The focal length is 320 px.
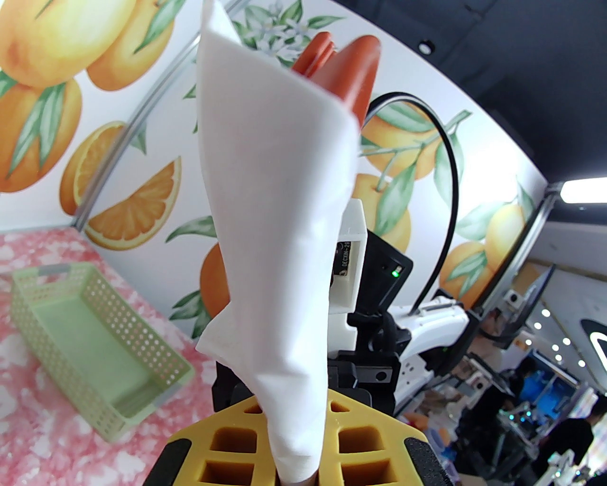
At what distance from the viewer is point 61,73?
39.7cm

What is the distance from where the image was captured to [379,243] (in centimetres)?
20.5

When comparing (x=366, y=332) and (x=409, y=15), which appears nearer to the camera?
(x=366, y=332)

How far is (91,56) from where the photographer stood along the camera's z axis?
0.435 meters

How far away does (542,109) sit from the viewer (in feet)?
7.145

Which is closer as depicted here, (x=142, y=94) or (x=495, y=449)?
(x=142, y=94)

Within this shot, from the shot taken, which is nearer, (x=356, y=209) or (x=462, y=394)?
(x=356, y=209)

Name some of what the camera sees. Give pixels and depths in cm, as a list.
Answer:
- utensils [353, 71]: 5.5 cm

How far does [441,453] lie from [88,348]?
849mm

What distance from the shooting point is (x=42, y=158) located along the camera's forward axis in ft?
1.618

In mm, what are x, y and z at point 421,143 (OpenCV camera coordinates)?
(308, -245, 707)

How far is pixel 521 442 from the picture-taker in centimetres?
206.9

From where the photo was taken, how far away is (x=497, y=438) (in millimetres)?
2383

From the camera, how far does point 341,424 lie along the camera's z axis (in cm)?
6.8

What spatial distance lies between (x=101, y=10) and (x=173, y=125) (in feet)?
1.286

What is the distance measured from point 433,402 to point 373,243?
90.9 cm

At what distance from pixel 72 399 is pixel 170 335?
356mm

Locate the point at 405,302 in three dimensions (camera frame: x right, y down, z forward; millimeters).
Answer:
(271, 142, 746)
